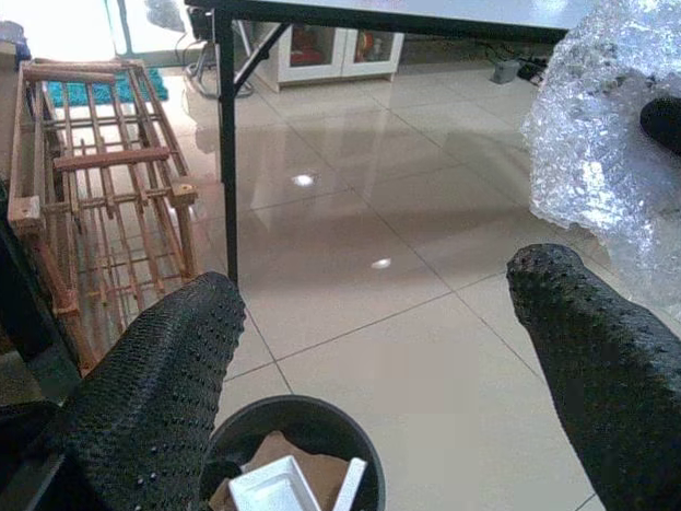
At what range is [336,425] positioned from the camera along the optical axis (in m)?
0.62

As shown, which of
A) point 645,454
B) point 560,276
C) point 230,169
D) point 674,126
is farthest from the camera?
point 230,169

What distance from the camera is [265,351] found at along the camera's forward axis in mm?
932

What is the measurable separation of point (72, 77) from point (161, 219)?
0.35 metres

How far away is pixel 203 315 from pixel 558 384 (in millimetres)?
66

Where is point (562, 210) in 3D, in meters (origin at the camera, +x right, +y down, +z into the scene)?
(0.110, -0.022, 0.218)

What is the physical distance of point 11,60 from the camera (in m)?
0.90

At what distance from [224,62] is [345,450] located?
2.023 feet

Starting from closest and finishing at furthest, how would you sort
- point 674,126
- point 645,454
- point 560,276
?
point 645,454, point 560,276, point 674,126

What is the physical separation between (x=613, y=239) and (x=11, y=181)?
2.251ft

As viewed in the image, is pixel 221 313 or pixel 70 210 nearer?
pixel 221 313

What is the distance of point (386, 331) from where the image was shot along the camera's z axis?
100.5 cm

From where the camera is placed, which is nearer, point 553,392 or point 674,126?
point 553,392

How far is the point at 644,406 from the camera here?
60 mm

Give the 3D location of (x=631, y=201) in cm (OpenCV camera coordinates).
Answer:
(14.1, -2.6, 21.2)

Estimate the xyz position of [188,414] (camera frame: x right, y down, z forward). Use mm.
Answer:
(-24, 25, 69)

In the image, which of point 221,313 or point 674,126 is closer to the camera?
point 221,313

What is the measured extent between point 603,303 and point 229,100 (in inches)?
29.61

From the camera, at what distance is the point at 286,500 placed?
0.57 meters

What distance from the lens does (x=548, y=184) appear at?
8.82 inches

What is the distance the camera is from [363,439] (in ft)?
1.95

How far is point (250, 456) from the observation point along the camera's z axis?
640mm

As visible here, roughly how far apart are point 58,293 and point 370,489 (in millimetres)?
517
